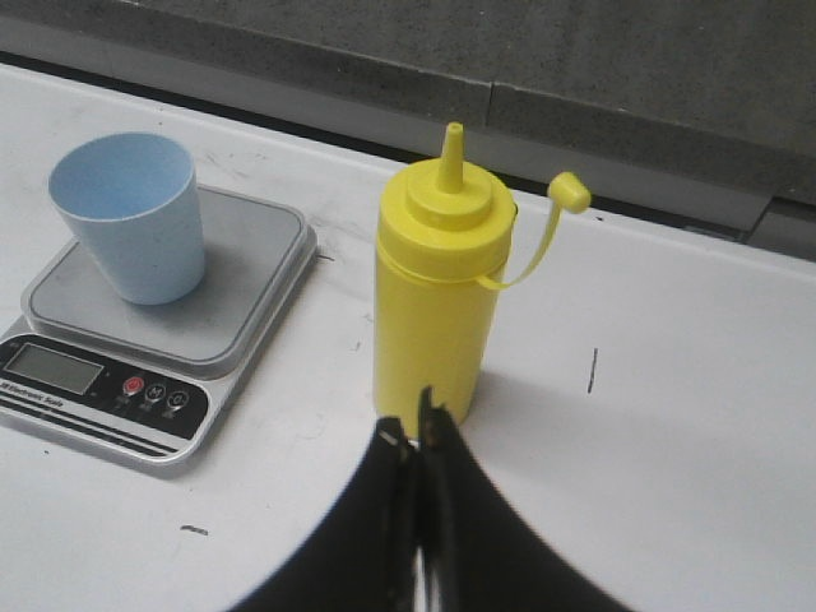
If I nudge the cup closer to the bottle at <446, 211>, which way does it travel in the photo, right or left?
=> Right
To list the bottle at <446, 211> ahead of the cup when naming things across the image from one edge to the other, which edge, left or right, do you begin at?
=> Right
